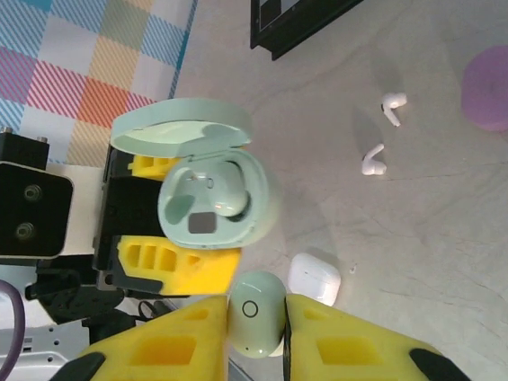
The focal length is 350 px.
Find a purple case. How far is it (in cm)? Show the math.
Pixel: (500, 87)
Edges: (497, 130), (500, 46)
Size in pixels = sqrt((500 - 497)^2 + (130 - 46)^2) = 84 px
Actual size ≈ 6.0 cm
Distance from the camera = focal length * actual size / size in pixels = 350 * 6.0 / 84 = 25.0 cm
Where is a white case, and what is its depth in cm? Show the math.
Pixel: (315, 279)
Edges: (290, 269), (339, 286)
Size in pixels = sqrt((339 - 290)^2 + (286 - 269)^2) = 52 px
Actual size ≈ 5.4 cm
Distance from the camera = focal length * actual size / size in pixels = 350 * 5.4 / 52 = 36.3 cm
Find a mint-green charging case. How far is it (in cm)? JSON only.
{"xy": [214, 198], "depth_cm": 13.2}
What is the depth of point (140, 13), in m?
0.745
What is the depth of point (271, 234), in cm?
43.2
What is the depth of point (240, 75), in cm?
56.0
